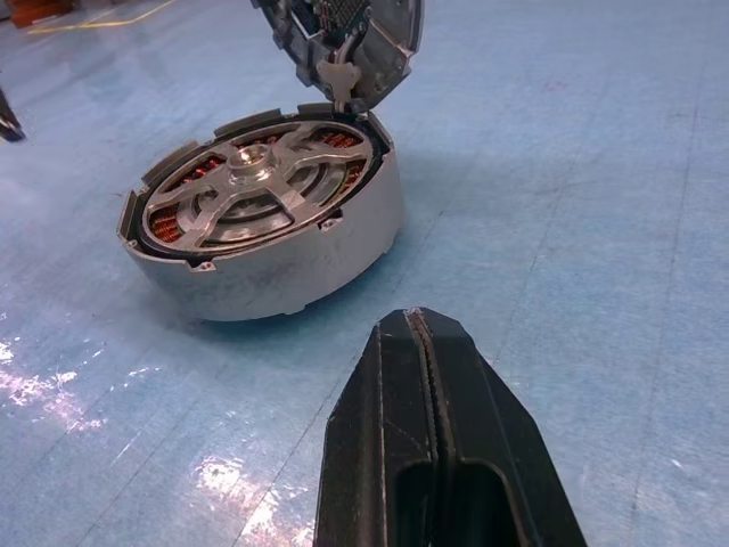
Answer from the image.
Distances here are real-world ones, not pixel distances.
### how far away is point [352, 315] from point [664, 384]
Around 8.9 cm

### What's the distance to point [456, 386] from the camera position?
Around 6.9 cm

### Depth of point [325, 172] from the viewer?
Around 16.0 cm

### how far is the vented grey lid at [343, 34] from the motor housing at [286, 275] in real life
Around 9.5 cm

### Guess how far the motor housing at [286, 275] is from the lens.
Around 13.7 cm

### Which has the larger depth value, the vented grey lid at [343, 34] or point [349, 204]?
The vented grey lid at [343, 34]

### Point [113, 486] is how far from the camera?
Around 12.4 cm

